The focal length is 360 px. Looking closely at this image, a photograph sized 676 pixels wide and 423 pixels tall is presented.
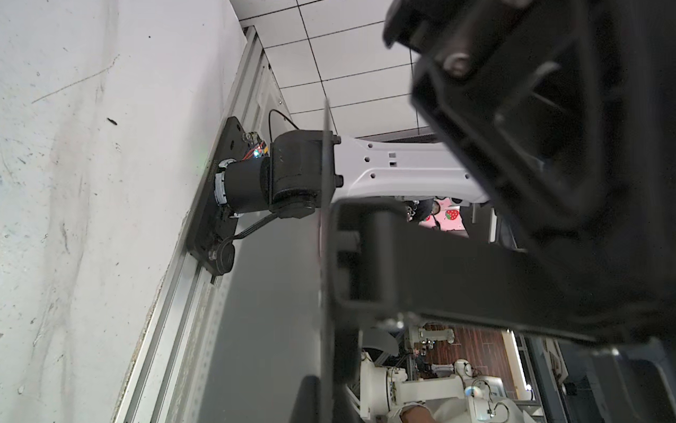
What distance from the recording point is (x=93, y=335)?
0.823ft

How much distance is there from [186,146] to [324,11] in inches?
12.91

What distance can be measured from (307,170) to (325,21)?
31.3cm

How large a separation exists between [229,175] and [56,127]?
0.194 meters

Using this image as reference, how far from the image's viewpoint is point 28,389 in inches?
8.11

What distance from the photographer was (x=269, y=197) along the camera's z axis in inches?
15.83

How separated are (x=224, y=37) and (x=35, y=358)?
1.384 feet

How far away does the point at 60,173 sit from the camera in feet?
0.760

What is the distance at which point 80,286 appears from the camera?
0.242 meters

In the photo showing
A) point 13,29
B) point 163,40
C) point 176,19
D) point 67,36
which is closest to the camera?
point 13,29

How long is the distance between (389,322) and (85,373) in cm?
26.9

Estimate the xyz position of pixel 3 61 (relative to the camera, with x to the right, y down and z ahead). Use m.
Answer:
(-0.208, -0.087, 0.199)

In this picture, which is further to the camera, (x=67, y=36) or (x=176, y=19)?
(x=176, y=19)

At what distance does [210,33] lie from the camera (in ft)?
1.472

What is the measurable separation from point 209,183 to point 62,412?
0.237 m

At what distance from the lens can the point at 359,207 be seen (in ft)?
0.258

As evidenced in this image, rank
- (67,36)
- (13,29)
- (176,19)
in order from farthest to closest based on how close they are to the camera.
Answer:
(176,19)
(67,36)
(13,29)

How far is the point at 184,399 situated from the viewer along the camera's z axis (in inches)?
3.09

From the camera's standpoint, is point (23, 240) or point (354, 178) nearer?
point (23, 240)

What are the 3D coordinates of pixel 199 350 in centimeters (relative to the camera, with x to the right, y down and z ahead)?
(-14.6, 13.5, 37.2)

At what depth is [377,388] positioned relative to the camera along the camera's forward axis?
959 mm

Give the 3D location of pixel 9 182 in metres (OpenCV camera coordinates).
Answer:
(-0.200, -0.017, 0.199)

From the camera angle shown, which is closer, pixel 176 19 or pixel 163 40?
pixel 163 40
